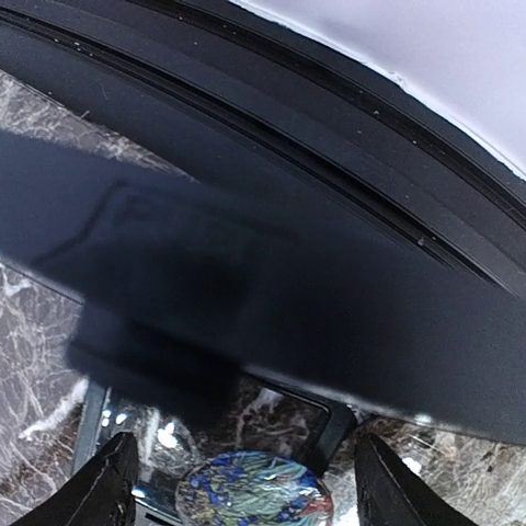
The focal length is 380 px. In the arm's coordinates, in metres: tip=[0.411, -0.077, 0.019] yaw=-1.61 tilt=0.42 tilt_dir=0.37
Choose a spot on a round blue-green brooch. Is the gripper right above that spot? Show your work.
Round blue-green brooch: pixel (255, 495)
Going straight down, the gripper lands at: (246, 454)
Gap right in the picture ≈ 0.004 m
Gap up in the picture ≈ -0.008 m
Picture right, in the arm's axes = (cos(yaw), sin(yaw)) = (cos(-1.61), sin(-1.61)) = (-0.039, -0.999)
Picture up, in the arm's axes = (-sin(yaw), cos(yaw)) = (0.999, -0.039)
Move = gap right · picture right + gap up · picture up = 0.004 · (-0.039, -0.999) + (-0.008) · (0.999, -0.039) = (-0.008, -0.004) m
New position = tip + move = (0.411, -0.077) + (-0.008, -0.004) = (0.403, -0.081) m
Length of the move = √((-0.008)² + (-0.004)²) = 0.009 m
Lined up (within 0.02 m)? 0.009 < 0.02, so yes
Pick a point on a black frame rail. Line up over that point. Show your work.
Black frame rail: pixel (266, 156)
Going straight down, the gripper lands at: (246, 454)
Gap right in the picture ≈ 0.003 m
Gap up in the picture ≈ 0.083 m
Picture right, in the arm's axes = (cos(yaw), sin(yaw)) = (cos(-1.61), sin(-1.61)) = (-0.039, -0.999)
Picture up, in the arm's axes = (-sin(yaw), cos(yaw)) = (0.999, -0.039)
Move = gap right · picture right + gap up · picture up = 0.003 · (-0.039, -0.999) + 0.083 · (0.999, -0.039) = (0.083, -0.006) m
New position = tip + move = (0.411, -0.077) + (0.083, -0.006) = (0.494, -0.083) m
Length of the move = √(0.083² + (-0.006)²) = 0.083 m
Lined up before the move (within 0.02 m)? 0.083 ≥ 0.02, so no
